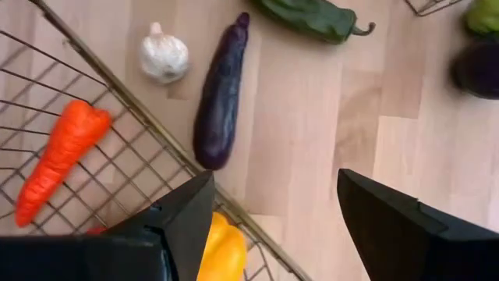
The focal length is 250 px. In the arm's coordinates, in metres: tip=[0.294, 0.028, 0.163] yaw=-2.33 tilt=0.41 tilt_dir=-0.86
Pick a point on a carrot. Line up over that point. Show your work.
Carrot: pixel (82, 126)
Where the gripper would land: (252, 165)
Error right in the picture ≈ -0.157 m
Error up in the picture ≈ 0.037 m
Picture right, in the arm's axes = (cos(yaw), sin(yaw)) = (cos(-2.33), sin(-2.33)) = (-0.688, -0.725)
Picture up, in the arm's axes = (-sin(yaw), cos(yaw)) = (0.725, -0.688)
Move = error right × picture right + error up × picture up = -0.157 × (-0.688, -0.725) + 0.037 × (0.725, -0.688) = (0.135, 0.088) m
Goal = tip + move = (0.294, 0.028) + (0.135, 0.088) = (0.429, 0.116) m
Length of the move = √(0.135² + 0.088²) = 0.161 m
Lined up before the move (within 0.02 m)? 0.161 ≥ 0.02, so no
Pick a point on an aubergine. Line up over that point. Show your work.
Aubergine: pixel (215, 122)
Where the gripper would land: (252, 165)
Error right in the picture ≈ -0.037 m
Error up in the picture ≈ 0.042 m
Picture right, in the arm's axes = (cos(yaw), sin(yaw)) = (cos(-2.33), sin(-2.33)) = (-0.688, -0.725)
Picture up, in the arm's axes = (-sin(yaw), cos(yaw)) = (0.725, -0.688)
Move = error right × picture right + error up × picture up = -0.037 × (-0.688, -0.725) + 0.042 × (0.725, -0.688) = (0.056, -0.002) m
Goal = tip + move = (0.294, 0.028) + (0.056, -0.002) = (0.350, 0.026) m
Length of the move = √(0.056² + (-0.002)²) = 0.056 m
Lined up before the move (within 0.02 m)? 0.056 ≥ 0.02, so no
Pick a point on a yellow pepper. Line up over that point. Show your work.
Yellow pepper: pixel (224, 254)
Where the gripper would land: (252, 165)
Error right in the picture ≈ -0.027 m
Error up in the picture ≈ -0.071 m
Picture right, in the arm's axes = (cos(yaw), sin(yaw)) = (cos(-2.33), sin(-2.33)) = (-0.688, -0.725)
Picture up, in the arm's axes = (-sin(yaw), cos(yaw)) = (0.725, -0.688)
Move = error right × picture right + error up × picture up = -0.027 × (-0.688, -0.725) + (-0.071) × (0.725, -0.688) = (-0.033, 0.068) m
Goal = tip + move = (0.294, 0.028) + (-0.033, 0.068) = (0.261, 0.096) m
Length of the move = √((-0.033)² + 0.068²) = 0.076 m
Lined up before the move (within 0.02 m)? 0.076 ≥ 0.02, so no
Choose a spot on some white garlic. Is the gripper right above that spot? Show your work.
White garlic: pixel (164, 50)
Where the gripper would land: (252, 165)
Error right in the picture ≈ -0.084 m
Error up in the picture ≈ 0.105 m
Picture right, in the arm's axes = (cos(yaw), sin(yaw)) = (cos(-2.33), sin(-2.33)) = (-0.688, -0.725)
Picture up, in the arm's axes = (-sin(yaw), cos(yaw)) = (0.725, -0.688)
Move = error right × picture right + error up × picture up = -0.084 × (-0.688, -0.725) + 0.105 × (0.725, -0.688) = (0.134, -0.011) m
Goal = tip + move = (0.294, 0.028) + (0.134, -0.011) = (0.428, 0.017) m
Length of the move = √(0.134² + (-0.011)²) = 0.134 m
Lined up (within 0.02 m)? 0.134 ≥ 0.02, so no
